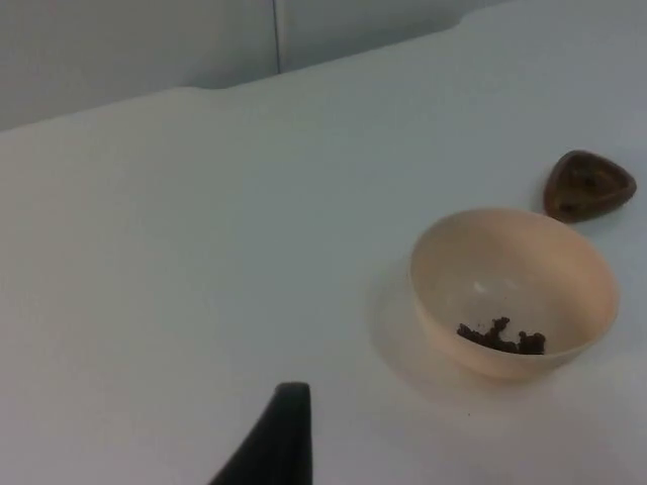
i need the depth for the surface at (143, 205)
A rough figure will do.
Roughly 60 cm
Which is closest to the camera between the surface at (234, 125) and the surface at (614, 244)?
The surface at (614, 244)
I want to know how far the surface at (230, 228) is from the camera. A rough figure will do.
Roughly 58 cm
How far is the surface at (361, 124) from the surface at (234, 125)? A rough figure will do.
Roughly 14 cm
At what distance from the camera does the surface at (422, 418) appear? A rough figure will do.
Roughly 44 cm
